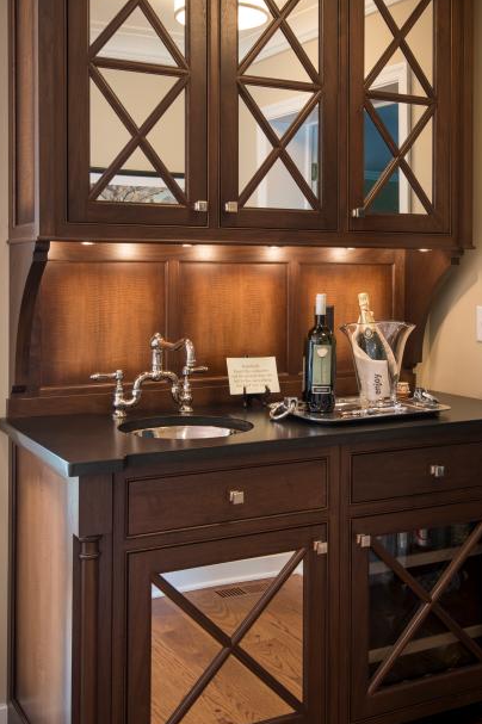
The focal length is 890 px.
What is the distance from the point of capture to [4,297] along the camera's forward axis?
8.35ft

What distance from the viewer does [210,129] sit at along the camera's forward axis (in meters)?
2.45

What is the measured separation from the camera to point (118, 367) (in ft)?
8.87

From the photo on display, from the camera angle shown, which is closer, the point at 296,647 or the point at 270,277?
the point at 296,647

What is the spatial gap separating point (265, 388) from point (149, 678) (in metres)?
1.01

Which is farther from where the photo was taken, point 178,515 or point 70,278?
point 70,278

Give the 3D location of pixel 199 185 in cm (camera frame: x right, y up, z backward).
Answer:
(-11, 49, -246)

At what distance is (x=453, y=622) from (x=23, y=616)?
4.02 feet

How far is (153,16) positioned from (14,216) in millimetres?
669

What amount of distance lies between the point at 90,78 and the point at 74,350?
0.79 m

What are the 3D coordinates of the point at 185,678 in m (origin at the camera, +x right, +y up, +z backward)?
(-0.13, -0.76, -2.16)

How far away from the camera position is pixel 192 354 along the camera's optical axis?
8.80ft

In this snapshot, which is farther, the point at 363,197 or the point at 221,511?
the point at 363,197

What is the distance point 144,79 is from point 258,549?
50.1 inches

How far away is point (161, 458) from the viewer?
2.09 m

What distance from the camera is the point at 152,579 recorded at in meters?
2.13

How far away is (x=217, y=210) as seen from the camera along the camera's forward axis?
2.49 meters

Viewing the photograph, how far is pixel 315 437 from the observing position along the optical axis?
7.55 ft

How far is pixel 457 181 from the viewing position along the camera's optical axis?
2905 millimetres

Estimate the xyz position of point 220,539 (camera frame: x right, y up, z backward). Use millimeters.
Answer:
(-51, -438, -2209)

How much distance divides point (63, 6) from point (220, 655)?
167 cm
